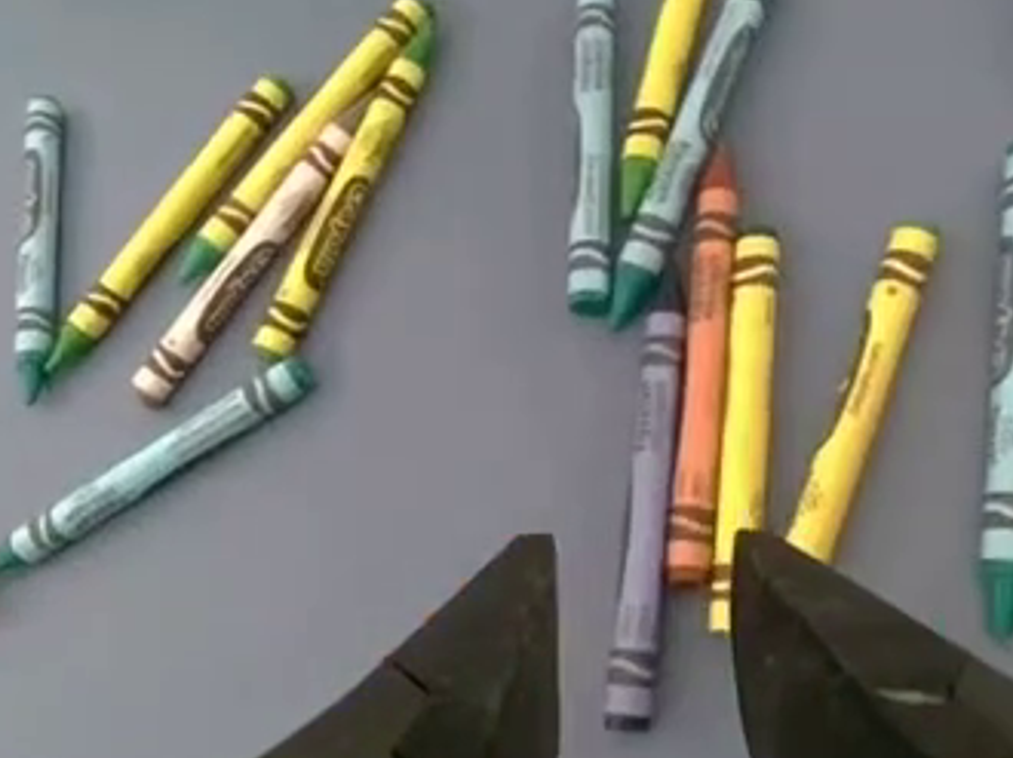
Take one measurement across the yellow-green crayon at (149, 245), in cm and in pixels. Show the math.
Physical span ≈ 9.2 cm
Endpoints: (46, 375), (280, 82)
Span in pixels = √((280 − 46)² + (375 − 82)²) = 375 px
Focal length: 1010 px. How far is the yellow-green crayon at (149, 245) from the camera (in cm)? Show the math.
Depth = focal length × physical span ÷ span in pixels = 1010 × 9.2 ÷ 375 = 24.8 cm
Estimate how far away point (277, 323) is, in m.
0.224
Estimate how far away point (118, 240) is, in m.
0.255
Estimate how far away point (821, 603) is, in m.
0.086
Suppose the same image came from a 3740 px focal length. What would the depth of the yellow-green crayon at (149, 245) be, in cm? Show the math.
Depth = focal length × physical span ÷ span in pixels = 3740 × 9.2 ÷ 375 = 91.8 cm
